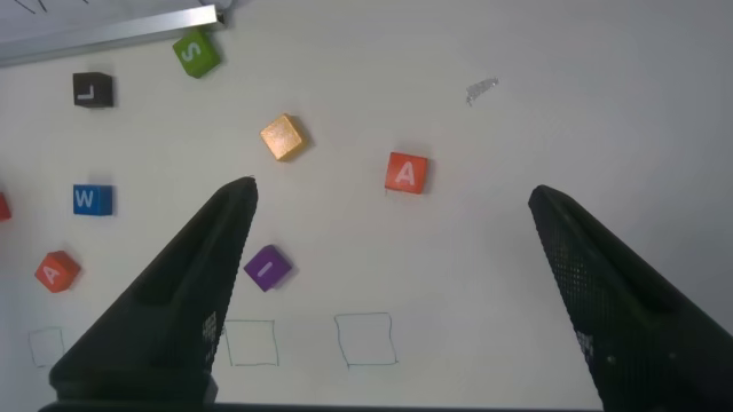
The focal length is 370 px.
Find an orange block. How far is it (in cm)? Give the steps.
Location: (57, 272)
Edge pixels: (44, 260), (70, 283)
Size in the image = √((70 − 44)² + (283 − 260)²) = 35 px
Physical size ≈ 3.3 cm
Depth = focal length × physical size / size in the image = 370 × 3.3 / 35 = 34.9 cm
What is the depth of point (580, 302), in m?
0.096
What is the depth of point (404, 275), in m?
0.321
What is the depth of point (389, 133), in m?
0.316
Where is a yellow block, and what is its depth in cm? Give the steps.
Location: (283, 139)
Edge pixels: (272, 122), (293, 154)
Size in the image = √((293 − 272)² + (154 − 122)²) = 38 px
Physical size ≈ 3.2 cm
Depth = focal length × physical size / size in the image = 370 × 3.2 / 38 = 31.2 cm
